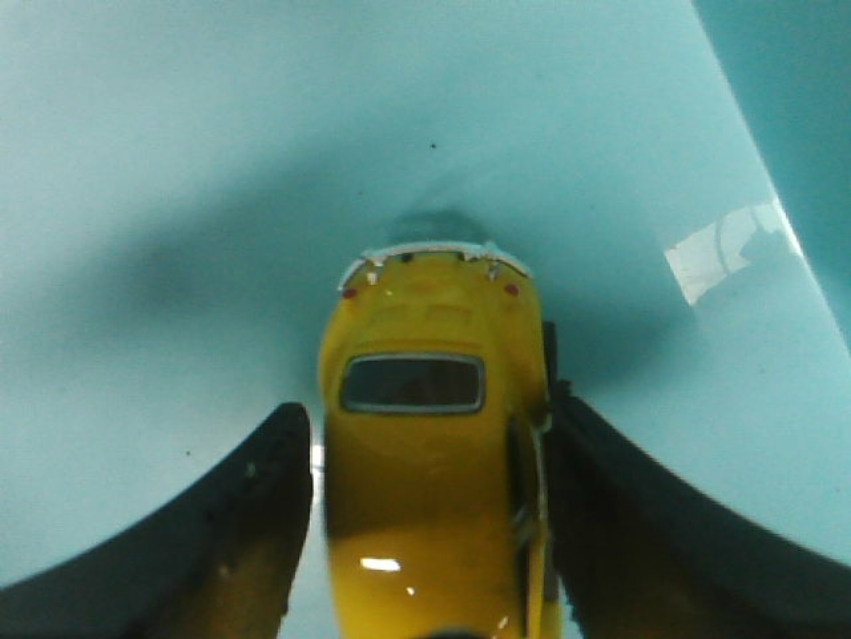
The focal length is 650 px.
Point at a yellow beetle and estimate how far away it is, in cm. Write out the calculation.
Pixel: (432, 366)
Edges: (326, 449), (538, 437)
Apparent span = √((538 - 326)² + (449 - 437)²) = 212 px
Actual span ≈ 3.6 cm
Depth = focal length · actual span / apparent span = 650 · 3.6 / 212 = 11.0 cm
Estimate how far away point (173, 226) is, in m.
0.14
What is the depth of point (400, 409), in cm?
10.5
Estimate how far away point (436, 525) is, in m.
0.10
